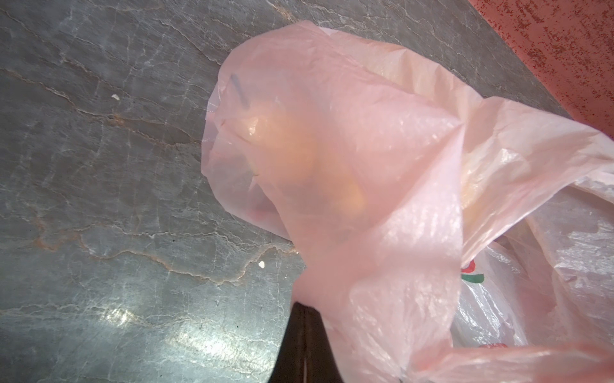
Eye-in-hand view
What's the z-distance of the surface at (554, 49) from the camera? 442 millimetres
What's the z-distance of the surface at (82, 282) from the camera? 163 millimetres
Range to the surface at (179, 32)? 212 millimetres
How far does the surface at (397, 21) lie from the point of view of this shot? 331 millimetres
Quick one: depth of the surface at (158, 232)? 185 millimetres
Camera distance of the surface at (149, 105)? 195 millimetres
